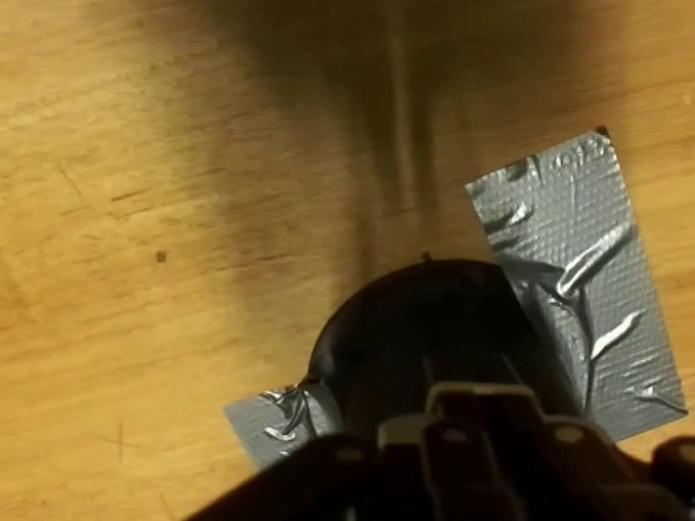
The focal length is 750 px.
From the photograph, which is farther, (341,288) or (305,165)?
(341,288)

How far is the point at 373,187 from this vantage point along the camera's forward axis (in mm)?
248

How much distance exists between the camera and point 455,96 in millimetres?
235

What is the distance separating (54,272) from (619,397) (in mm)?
213

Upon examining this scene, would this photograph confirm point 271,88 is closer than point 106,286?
Yes

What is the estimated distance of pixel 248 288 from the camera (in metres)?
0.263

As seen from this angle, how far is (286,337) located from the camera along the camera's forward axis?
0.273 m

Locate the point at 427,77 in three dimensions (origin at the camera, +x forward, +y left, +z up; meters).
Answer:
(0.232, -0.024, 0.056)

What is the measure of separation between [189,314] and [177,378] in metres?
0.029

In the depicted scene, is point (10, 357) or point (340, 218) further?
point (10, 357)

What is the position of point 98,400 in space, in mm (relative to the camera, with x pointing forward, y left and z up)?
(283, 95, -54)

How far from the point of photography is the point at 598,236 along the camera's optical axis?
0.257 m

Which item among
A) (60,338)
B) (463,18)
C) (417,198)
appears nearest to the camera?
(463,18)

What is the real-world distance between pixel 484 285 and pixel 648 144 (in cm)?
6.8

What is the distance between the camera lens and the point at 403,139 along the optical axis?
0.241m

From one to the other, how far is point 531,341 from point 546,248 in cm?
3.3

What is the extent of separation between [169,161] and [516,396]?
146mm

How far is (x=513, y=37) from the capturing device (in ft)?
0.747

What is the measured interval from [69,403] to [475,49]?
0.639 feet

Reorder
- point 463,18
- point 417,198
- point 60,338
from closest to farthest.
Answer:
1. point 463,18
2. point 417,198
3. point 60,338

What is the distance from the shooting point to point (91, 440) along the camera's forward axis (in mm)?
292

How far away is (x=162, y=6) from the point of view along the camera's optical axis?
221 mm

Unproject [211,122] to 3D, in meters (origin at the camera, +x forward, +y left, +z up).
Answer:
(0.237, 0.043, 0.043)
